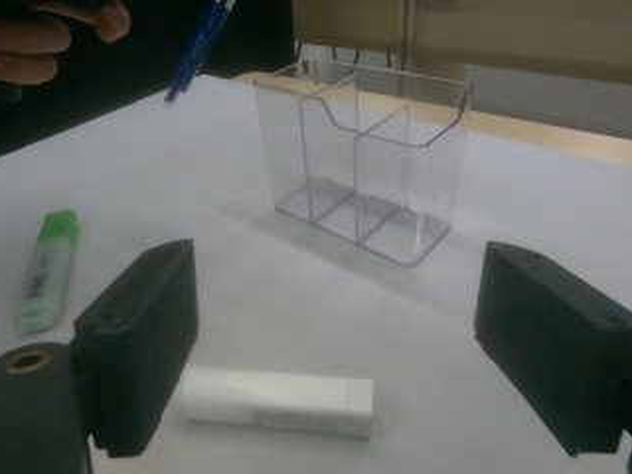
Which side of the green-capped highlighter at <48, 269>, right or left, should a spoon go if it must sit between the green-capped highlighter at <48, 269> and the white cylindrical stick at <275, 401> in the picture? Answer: right
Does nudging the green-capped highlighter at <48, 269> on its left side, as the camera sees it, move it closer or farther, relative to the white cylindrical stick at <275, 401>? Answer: closer
